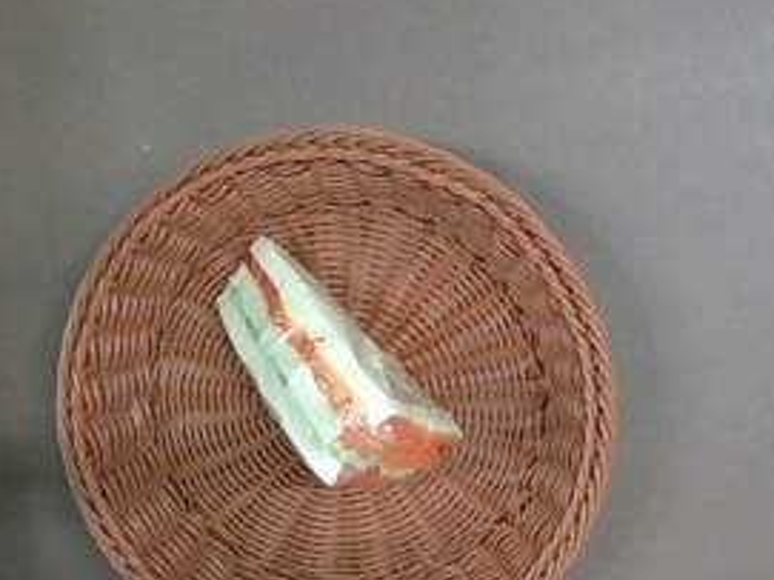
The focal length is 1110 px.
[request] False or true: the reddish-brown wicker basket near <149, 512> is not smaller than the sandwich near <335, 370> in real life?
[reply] true
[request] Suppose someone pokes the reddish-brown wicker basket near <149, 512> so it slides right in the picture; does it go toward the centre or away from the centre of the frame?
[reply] toward the centre
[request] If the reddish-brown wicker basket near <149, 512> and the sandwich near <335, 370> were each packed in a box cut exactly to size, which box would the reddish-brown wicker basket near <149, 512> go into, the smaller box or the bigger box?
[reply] the bigger box
